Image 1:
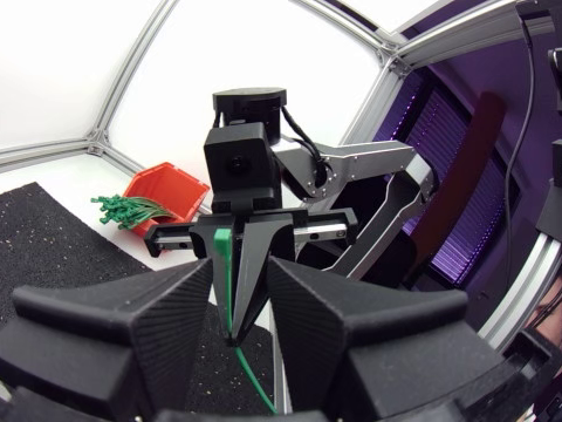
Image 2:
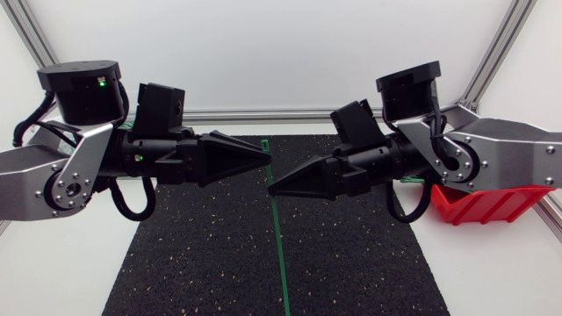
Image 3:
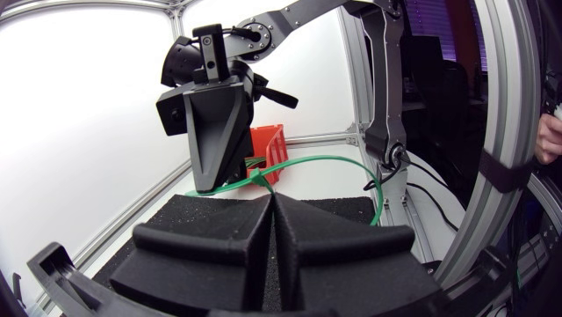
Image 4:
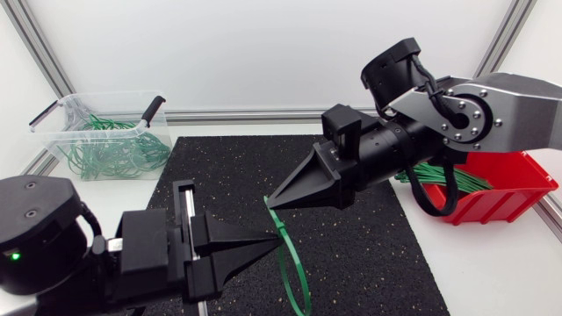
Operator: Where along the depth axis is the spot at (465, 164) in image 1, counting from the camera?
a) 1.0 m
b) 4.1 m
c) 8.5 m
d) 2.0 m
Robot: d) 2.0 m
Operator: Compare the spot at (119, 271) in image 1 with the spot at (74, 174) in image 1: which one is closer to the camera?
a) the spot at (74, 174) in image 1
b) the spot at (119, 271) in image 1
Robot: b) the spot at (119, 271) in image 1
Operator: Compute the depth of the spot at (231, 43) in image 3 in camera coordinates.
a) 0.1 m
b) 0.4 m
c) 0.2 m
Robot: c) 0.2 m
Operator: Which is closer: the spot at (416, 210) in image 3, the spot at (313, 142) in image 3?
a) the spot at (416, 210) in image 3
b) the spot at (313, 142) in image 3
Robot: a) the spot at (416, 210) in image 3
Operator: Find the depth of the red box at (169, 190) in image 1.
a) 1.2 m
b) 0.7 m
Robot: b) 0.7 m
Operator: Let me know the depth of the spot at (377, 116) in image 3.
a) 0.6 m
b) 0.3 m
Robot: b) 0.3 m
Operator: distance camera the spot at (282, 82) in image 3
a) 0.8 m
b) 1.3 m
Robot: a) 0.8 m
